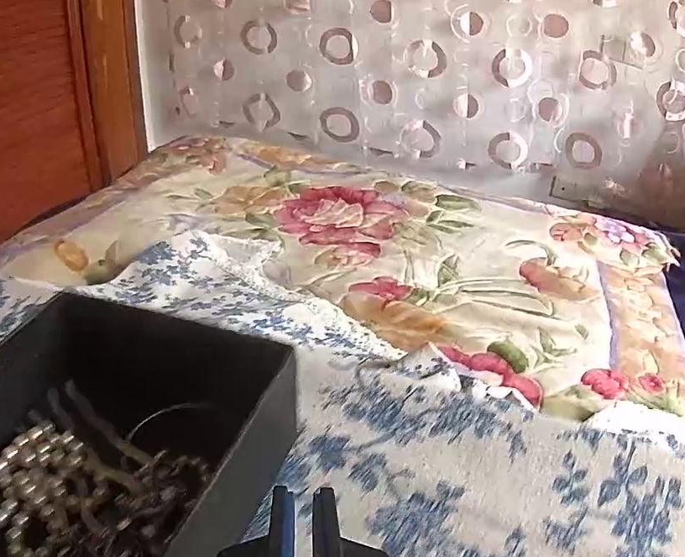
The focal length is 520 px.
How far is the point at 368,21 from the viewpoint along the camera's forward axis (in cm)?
177.8

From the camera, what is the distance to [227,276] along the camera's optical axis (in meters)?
0.848

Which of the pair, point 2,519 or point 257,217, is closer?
point 2,519

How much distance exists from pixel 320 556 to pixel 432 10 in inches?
76.68

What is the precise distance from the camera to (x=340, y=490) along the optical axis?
206 millimetres

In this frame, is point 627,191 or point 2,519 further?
point 627,191

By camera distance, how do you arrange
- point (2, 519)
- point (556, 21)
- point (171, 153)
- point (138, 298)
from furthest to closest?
point (556, 21), point (171, 153), point (138, 298), point (2, 519)

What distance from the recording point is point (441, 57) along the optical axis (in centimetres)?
177.9

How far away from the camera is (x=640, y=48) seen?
4.926ft

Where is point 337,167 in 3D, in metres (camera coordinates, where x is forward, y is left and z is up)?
(1.331, 0.011, 0.290)

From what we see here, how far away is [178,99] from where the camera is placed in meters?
2.129

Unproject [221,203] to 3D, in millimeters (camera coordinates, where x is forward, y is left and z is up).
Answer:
(1149, 271, 175)

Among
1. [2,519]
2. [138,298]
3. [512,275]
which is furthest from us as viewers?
[512,275]

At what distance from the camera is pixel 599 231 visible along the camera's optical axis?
112.6cm

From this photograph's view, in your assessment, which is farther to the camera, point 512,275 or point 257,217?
point 257,217

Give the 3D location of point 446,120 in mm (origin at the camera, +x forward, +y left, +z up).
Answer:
(1895, -396, 612)

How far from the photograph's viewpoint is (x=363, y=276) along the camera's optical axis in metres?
0.896

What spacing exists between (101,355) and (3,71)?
1.029 m

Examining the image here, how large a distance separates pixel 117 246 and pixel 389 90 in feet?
4.359

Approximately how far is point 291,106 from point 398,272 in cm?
134.2

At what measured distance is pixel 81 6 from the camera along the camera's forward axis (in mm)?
1049

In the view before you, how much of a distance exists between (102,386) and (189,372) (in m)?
0.055

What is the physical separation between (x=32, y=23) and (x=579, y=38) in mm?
1677
